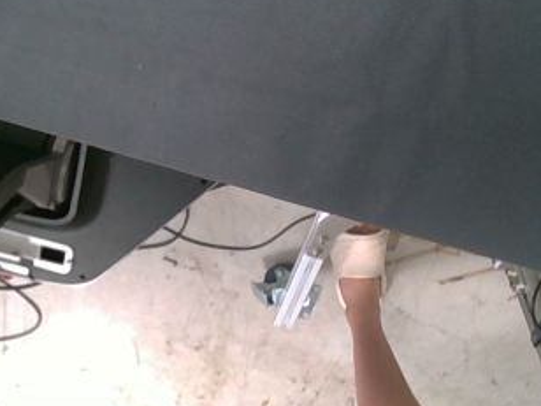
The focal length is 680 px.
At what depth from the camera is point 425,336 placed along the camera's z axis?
1.604m

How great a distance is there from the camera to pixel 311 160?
264 millimetres

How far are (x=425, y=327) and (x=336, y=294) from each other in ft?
0.756

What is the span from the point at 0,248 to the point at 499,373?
121.1 cm

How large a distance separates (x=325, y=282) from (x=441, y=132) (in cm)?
129.2

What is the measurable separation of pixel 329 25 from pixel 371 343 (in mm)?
1079

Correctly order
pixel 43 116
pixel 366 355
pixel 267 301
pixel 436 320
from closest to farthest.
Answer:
1. pixel 43 116
2. pixel 366 355
3. pixel 267 301
4. pixel 436 320

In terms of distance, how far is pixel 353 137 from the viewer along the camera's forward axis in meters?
0.257

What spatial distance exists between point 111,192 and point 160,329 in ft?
2.329

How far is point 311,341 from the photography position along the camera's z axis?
63.94 inches

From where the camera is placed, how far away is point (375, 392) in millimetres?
1156

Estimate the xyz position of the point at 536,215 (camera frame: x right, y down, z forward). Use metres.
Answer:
(0.106, 0.005, 0.272)

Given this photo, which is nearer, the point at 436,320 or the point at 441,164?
the point at 441,164

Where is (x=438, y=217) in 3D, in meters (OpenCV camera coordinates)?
(0.068, 0.005, 0.276)

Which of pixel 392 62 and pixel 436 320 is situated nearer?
pixel 392 62

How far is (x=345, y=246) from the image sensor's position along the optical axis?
1359 millimetres

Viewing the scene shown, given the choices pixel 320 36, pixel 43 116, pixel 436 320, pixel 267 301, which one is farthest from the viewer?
pixel 436 320

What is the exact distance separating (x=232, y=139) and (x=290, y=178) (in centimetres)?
2.8

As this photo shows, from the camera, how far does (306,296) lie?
4.505 feet

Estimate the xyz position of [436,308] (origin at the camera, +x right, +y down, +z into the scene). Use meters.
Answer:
(0.377, 0.238, 1.556)

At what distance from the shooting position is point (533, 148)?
10.02 inches

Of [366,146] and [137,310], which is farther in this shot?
[137,310]

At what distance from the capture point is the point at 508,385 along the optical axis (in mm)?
1695
